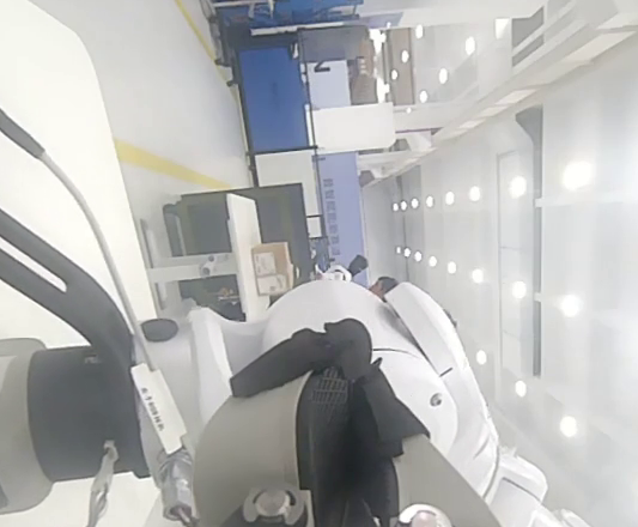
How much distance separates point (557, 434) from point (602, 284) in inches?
69.38

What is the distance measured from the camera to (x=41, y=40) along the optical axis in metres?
0.68

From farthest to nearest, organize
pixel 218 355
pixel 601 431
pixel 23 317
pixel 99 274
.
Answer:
pixel 601 431 > pixel 99 274 > pixel 23 317 > pixel 218 355

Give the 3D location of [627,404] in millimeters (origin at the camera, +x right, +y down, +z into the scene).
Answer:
(3048, 1395, 4829)

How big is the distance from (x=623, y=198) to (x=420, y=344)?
226.05 inches

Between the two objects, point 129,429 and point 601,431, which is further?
point 601,431

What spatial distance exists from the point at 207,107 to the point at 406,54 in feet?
9.17

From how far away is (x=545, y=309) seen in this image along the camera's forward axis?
6.03 meters

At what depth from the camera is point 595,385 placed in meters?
5.25

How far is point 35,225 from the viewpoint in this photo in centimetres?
56.9

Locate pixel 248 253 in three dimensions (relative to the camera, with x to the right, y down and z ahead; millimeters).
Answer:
(-311, -5, 2546)

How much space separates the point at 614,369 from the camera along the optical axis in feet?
16.52

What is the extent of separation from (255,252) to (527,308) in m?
4.64

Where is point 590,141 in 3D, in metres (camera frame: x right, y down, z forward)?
(2.779, -1.137, 5.643)

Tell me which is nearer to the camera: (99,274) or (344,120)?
(99,274)

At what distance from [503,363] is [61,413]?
698.3cm

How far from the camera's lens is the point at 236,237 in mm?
2363

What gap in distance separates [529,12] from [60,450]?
20.757ft

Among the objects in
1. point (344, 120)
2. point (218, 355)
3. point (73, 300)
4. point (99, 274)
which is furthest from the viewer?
point (344, 120)

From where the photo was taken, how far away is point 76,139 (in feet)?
2.35

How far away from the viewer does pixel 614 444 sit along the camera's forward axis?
16.152 feet

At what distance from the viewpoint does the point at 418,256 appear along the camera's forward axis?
6908 mm

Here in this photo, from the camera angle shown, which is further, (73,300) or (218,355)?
(218,355)
